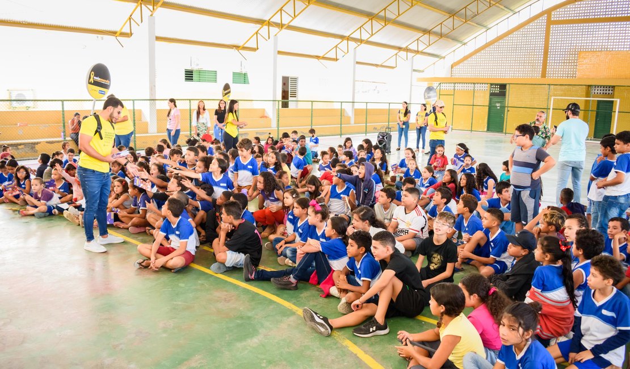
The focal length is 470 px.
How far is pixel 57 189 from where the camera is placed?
7879mm

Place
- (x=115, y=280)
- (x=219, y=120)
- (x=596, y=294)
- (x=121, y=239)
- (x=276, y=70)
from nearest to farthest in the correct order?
(x=596, y=294), (x=115, y=280), (x=121, y=239), (x=219, y=120), (x=276, y=70)

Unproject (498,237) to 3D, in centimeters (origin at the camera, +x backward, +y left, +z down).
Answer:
(-514, -202, 58)

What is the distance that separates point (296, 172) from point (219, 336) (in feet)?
20.7

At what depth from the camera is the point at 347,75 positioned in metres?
25.5

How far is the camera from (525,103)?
25484 millimetres

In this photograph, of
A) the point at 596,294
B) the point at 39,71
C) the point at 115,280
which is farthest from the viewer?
the point at 39,71

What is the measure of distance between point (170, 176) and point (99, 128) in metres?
2.21

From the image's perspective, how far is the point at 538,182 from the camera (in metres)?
6.02

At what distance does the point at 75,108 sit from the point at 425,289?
54.4 ft

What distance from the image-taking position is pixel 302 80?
25.2m

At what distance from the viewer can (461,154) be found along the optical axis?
954 cm

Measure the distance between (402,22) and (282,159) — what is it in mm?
17441

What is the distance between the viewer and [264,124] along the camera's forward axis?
2203 cm

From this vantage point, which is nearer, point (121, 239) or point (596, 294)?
point (596, 294)

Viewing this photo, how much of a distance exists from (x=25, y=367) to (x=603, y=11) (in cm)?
2813

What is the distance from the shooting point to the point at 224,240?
5.58 m

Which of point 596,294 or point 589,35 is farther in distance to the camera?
point 589,35

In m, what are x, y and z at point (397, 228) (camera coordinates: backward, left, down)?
(-5.97, -1.05, 0.56)

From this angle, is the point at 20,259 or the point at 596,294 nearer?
the point at 596,294

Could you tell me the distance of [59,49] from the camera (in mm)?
16516

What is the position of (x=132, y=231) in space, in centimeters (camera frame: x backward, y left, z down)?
(-685, 267, 69)

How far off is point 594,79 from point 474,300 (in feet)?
76.2
